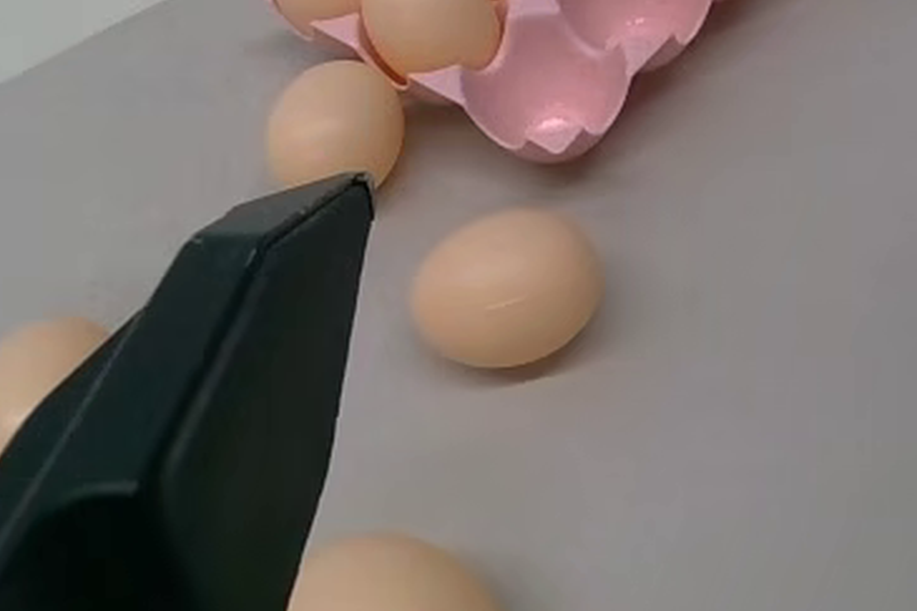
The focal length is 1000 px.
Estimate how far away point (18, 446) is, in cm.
6.2
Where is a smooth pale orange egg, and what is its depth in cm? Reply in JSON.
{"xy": [430, 18], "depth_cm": 28.4}
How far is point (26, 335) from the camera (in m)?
0.215
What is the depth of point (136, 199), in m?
0.288
